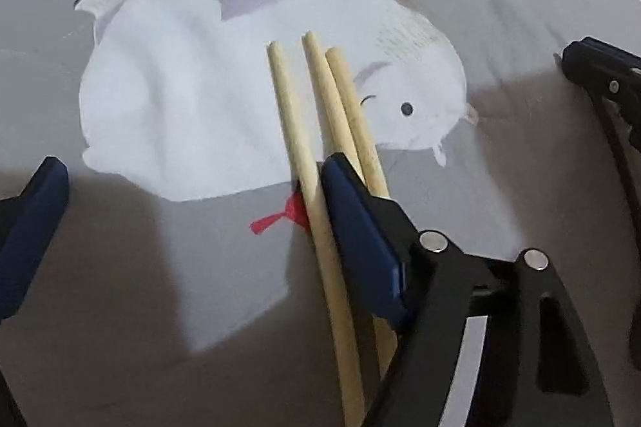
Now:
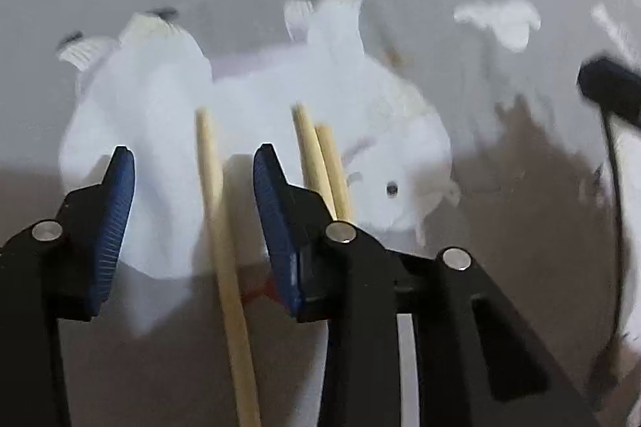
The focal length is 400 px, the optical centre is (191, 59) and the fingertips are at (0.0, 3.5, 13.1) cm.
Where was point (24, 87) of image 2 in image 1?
[44, 35]
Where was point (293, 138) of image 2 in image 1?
[303, 64]
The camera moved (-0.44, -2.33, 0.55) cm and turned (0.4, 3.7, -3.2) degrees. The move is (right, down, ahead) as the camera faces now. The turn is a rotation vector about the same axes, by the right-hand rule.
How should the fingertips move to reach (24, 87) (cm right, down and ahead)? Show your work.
Same point in image 1: (44, 35)
Lens distortion: small
Corrected for the turn = (44, 35) rotated by (-0.4, -3.7, 3.2) degrees = (16, 28)
Disparity in y = 28 - 87 = -59 px
Pixels from centre = 28 - 59 = -31 px
Depth = (focal length * move down - pixels from centre * move ahead) / disparity = (400 * (-2.33) - (-31) * 0.55) / (-59) = (-932 - (-17.05)) / (-59) = -914.95 / (-59) = 15.5 cm
Right of the camera ~ -6.9 cm
Down from the camera ~ 1.1 cm
Offset = (right, down, depth) - fingertips = (-6.9, 1.1, 15.5) - (0.0, 3.5, 13.1) = (-6.9, -2.4, 2.4) cm
Would closing now pinch that exact spot? no
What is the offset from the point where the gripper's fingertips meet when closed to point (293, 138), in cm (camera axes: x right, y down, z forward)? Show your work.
Same point in image 1: (303, 64)
Lens distortion: small
Corrected for the turn = (303, 64) rotated by (-0.4, -3.7, 3.2) degrees = (275, 72)
Disparity in y = 72 - 138 = -66 px
Pixels from centre = 72 - 59 = 13 px
Depth = (focal length * move down - pixels from centre * move ahead) / disparity = (400 * (-2.33) - 13 * 0.55) / (-66) = (-932 - 7.15) / (-66) = -939.15 / (-66) = 14.2 cm
Right of the camera = (x - centre x) * depth / focal length = (293 - 191) * 14.2 / 400 = 3.6 cm
Down from the camera = (y - centre y) * depth / focal length = (138 - 59) * 14.2 / 400 = 2.8 cm
Offset = (right, down, depth) - fingertips = (3.6, 2.8, 14.2) - (0.0, 3.5, 13.1) = (3.6, -0.7, 1.1) cm
Would closing now pinch that exact spot? maybe
